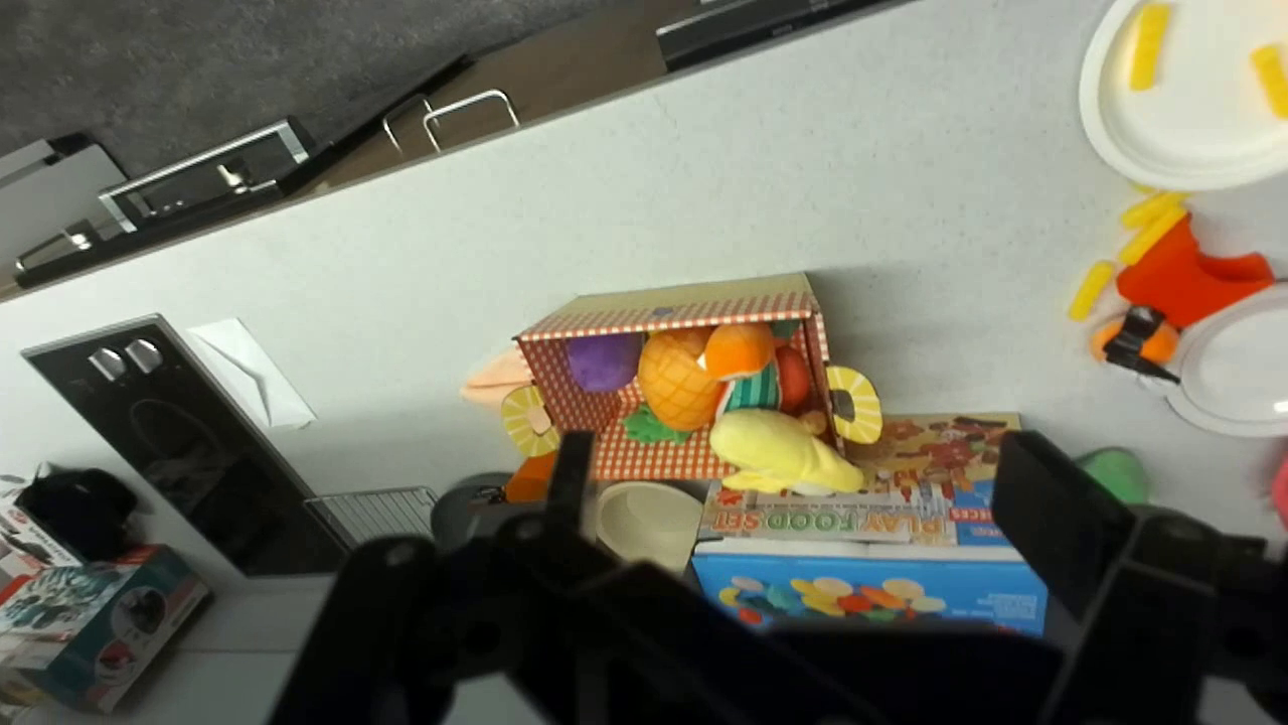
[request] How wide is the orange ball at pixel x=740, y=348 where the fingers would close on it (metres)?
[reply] It's about 0.059 m across.
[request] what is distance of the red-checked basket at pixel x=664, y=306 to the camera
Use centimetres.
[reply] I'd say 65.2 cm.
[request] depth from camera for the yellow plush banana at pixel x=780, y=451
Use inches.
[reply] It's roughly 23.8 in from the lens.
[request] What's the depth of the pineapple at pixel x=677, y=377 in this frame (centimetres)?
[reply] Close to 63.4 cm.
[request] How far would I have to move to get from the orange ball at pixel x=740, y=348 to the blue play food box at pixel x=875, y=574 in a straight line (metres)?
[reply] Roughly 0.227 m in a straight line.
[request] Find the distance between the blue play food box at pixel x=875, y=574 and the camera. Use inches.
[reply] Around 24.6 in.
